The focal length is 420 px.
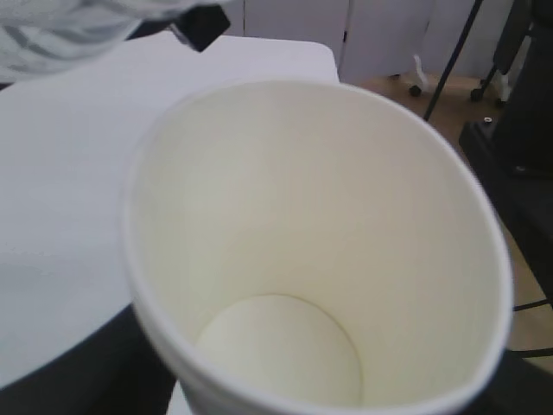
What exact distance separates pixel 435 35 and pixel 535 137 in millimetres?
1827

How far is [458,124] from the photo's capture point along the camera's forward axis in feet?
6.309

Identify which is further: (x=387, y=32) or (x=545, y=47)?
(x=387, y=32)

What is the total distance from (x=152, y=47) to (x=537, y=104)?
0.427 meters

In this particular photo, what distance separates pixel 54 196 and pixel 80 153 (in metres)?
0.055

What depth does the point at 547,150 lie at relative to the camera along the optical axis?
0.345 m

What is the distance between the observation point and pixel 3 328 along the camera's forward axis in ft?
0.818

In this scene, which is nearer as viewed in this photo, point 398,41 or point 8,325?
point 8,325

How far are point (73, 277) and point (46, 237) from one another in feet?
0.144

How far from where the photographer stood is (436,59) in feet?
6.711

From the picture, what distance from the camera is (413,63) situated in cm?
202.6

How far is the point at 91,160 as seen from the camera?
367 mm

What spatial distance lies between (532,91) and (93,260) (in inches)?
13.63

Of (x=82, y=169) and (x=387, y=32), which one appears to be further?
(x=387, y=32)

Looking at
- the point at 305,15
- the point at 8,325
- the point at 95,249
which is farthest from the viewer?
the point at 305,15

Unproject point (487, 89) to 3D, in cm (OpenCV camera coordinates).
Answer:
(107.3, -52.9, 218.0)

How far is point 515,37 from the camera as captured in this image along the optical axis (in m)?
1.625

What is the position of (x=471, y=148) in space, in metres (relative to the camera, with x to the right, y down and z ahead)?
(0.182, -0.042, 0.400)

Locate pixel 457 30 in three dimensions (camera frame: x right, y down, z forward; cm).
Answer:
(82.2, -74.1, 195.1)

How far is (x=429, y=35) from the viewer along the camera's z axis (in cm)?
195.4

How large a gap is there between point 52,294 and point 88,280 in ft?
0.071

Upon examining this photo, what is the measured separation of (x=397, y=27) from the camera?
6.083 feet

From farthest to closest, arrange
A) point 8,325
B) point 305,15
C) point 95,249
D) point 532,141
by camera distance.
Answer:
1. point 305,15
2. point 532,141
3. point 95,249
4. point 8,325
